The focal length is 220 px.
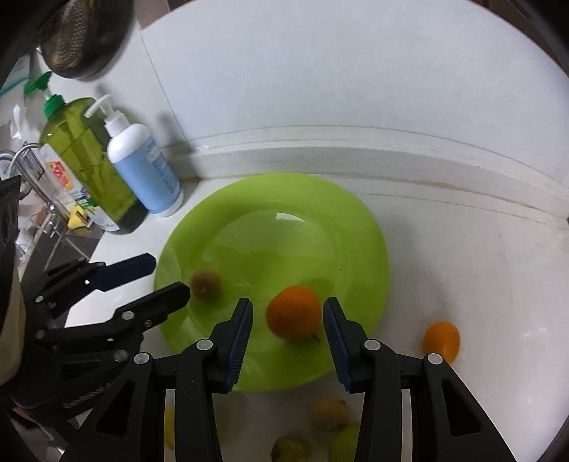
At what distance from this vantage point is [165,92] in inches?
7.66

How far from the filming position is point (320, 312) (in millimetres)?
143

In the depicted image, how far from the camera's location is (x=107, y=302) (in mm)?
207

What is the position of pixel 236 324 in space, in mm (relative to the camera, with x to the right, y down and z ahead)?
(-23, 36, 93)

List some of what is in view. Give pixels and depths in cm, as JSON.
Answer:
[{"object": "smaller orange fruit", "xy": [441, 341], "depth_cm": 11.4}, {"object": "blue pump bottle", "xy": [144, 171], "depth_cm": 20.3}]

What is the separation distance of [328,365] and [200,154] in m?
0.286

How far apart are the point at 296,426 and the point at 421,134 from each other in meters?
0.305

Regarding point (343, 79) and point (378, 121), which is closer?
point (343, 79)

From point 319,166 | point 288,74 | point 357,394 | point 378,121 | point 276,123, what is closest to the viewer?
point 357,394

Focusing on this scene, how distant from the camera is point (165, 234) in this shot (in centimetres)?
25.3

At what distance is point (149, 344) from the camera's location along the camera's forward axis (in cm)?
17.1

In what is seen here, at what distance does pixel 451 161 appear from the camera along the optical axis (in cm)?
19.0

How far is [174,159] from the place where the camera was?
27.9 cm

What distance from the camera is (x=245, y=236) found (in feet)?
0.719

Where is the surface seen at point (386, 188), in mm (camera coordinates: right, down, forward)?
(117, -66, 235)

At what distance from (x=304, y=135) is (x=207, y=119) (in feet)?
0.411

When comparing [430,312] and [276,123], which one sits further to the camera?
[276,123]

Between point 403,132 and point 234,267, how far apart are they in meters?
0.233
